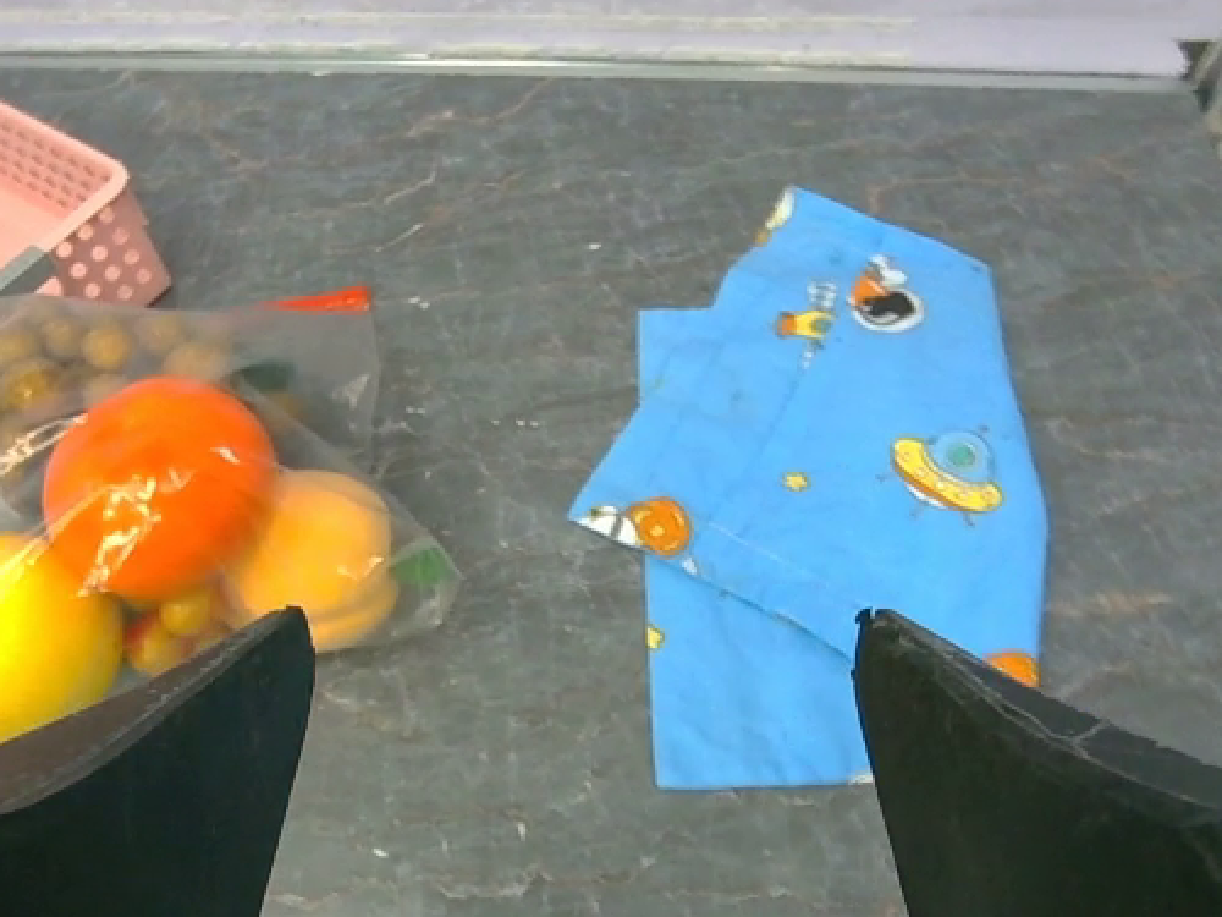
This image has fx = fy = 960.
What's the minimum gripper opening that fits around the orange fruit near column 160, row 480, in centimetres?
8.4 centimetres
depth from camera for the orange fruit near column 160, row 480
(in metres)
0.341 metres
